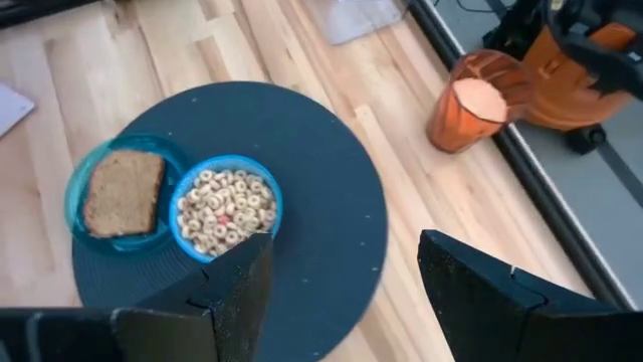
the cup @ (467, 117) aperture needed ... 3.3 inches
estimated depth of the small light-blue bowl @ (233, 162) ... 14.5 inches
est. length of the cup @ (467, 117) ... 4.6 inches
